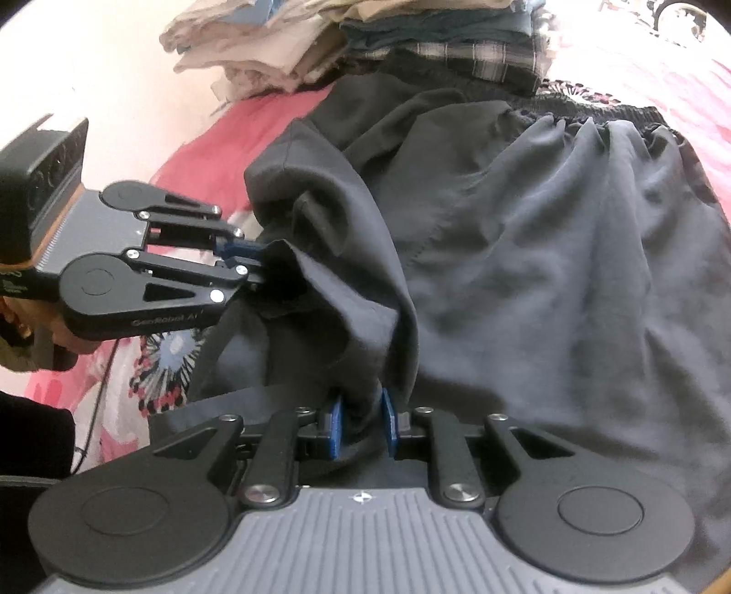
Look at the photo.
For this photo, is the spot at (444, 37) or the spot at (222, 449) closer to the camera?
the spot at (222, 449)
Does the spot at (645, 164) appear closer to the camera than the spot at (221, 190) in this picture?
yes
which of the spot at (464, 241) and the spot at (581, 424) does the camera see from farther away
the spot at (464, 241)
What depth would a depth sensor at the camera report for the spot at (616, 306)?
5.8 inches
